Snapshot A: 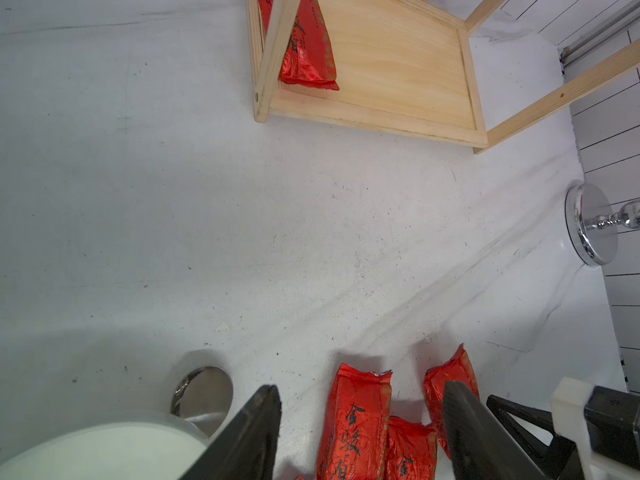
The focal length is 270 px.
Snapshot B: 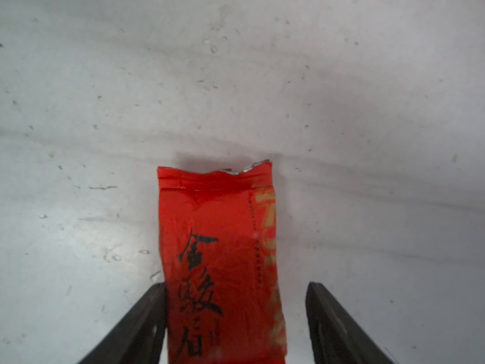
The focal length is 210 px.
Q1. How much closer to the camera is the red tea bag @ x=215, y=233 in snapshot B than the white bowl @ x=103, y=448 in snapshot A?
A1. 4.1 cm.

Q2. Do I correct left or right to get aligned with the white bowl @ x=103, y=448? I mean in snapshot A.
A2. Left.

